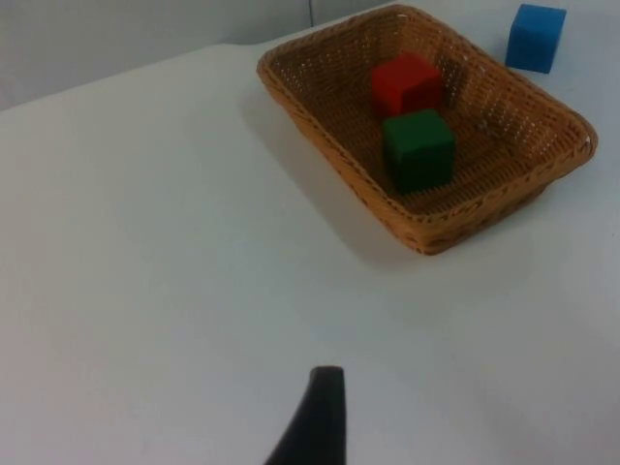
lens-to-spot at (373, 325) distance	46 cm
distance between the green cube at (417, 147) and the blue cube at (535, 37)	23 cm
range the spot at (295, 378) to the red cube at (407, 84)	29 cm
